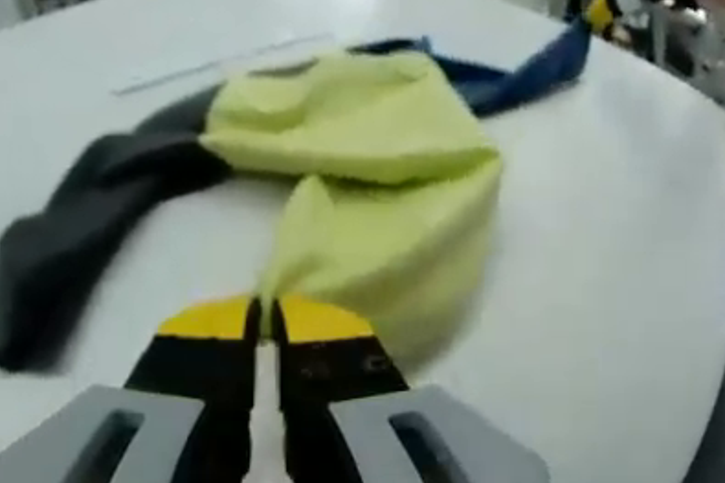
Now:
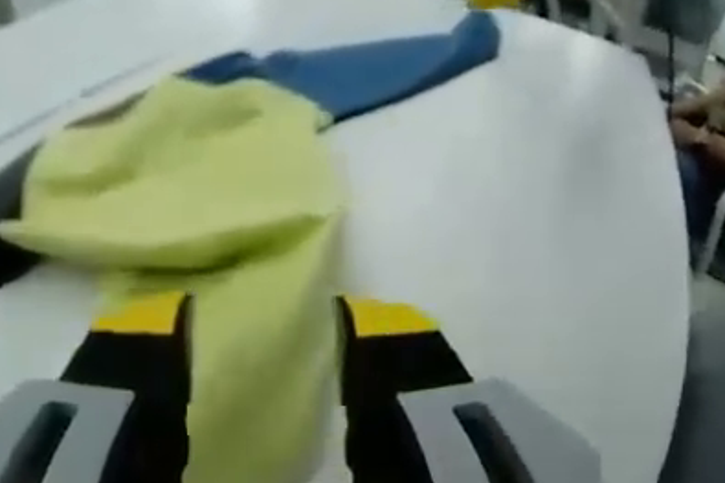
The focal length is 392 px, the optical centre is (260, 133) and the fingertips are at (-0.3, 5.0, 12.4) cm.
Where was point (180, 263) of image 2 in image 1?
[374, 177]
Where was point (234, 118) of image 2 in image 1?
[400, 82]
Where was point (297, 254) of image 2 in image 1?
[468, 181]
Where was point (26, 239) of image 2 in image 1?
[229, 149]
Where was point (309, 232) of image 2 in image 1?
[482, 163]
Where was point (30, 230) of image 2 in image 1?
[235, 141]
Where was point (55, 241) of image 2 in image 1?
[260, 152]
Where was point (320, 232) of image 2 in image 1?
[490, 165]
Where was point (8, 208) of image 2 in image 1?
[194, 128]
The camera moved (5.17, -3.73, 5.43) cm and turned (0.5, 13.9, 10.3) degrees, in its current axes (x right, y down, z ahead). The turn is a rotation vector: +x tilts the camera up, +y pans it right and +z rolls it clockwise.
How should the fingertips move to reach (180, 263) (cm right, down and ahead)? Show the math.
Match in image 1: (374, 177)
Lens distortion: too large to triangulate
Depth by eye ≈ 18.5 cm
Right of the camera ≈ -4.0 cm
Down from the camera ≈ 6.5 cm
From the fingertips = (right, down, depth) - fingertips = (-4.0, 6.5, 18.5) - (-0.3, 5.0, 12.4) = (-3.7, 1.5, 6.1) cm
Between the fingers? no
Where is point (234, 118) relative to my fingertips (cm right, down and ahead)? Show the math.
Match in image 1: (400, 82)
Lens distortion: too large to triangulate
Depth by eye ≈ 30.2 cm
Right of the camera = (x - centre x) × depth / focal length = (234 - 260) × 30.2 / 392 = -2.0 cm
Down from the camera = (y - centre y) × depth / focal length = (118 - 133) × 30.2 / 392 = -1.2 cm
From the fingertips = (right, down, depth) - fingertips = (-2.0, -1.2, 30.2) - (-0.3, 5.0, 12.4) = (-1.7, -6.2, 17.8) cm
Between the fingers? no
